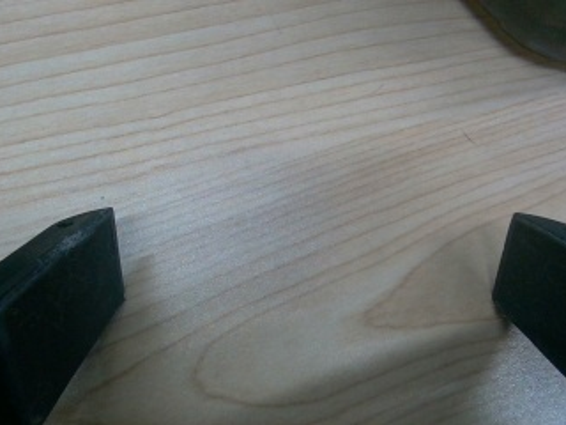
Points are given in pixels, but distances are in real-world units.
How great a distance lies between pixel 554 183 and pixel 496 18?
0.068 meters

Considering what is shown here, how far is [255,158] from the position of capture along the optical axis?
0.115 m

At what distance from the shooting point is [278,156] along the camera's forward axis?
11.6cm

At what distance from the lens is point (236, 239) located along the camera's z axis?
4.12 inches

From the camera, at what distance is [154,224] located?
0.106 meters

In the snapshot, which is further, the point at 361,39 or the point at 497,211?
the point at 361,39

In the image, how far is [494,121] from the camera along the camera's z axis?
12.4cm

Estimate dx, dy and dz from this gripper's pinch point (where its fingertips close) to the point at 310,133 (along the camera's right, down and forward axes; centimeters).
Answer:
(0.2, -3.2, 0.6)

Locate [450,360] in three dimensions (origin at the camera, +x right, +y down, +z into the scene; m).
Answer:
(0.040, 0.036, 0.093)

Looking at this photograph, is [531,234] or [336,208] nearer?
[531,234]

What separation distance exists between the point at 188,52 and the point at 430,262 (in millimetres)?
104

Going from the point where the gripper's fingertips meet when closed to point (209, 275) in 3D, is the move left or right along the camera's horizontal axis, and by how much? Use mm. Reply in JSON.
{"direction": "left", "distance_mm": 26}

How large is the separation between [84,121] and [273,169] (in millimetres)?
62

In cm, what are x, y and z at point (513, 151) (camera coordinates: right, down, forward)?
(7.1, -1.9, 12.0)

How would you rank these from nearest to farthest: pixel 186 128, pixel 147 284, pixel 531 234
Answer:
1. pixel 531 234
2. pixel 147 284
3. pixel 186 128

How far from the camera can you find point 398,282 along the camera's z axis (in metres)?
0.101

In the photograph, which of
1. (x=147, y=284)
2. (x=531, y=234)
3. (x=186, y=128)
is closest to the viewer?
(x=531, y=234)

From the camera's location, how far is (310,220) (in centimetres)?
10.8

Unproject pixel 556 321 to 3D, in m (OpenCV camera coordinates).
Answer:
(0.051, 0.021, 0.073)

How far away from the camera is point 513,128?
4.85 inches

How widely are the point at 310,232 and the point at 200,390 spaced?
48 millimetres

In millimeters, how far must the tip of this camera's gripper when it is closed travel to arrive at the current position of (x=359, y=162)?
28

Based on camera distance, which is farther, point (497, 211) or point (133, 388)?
point (497, 211)

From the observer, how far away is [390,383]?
91 mm

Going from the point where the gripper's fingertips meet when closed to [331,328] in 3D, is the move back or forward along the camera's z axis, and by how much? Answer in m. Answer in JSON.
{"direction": "back", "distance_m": 0.018}

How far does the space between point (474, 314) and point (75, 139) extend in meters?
0.124

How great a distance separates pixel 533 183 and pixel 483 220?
0.84 inches
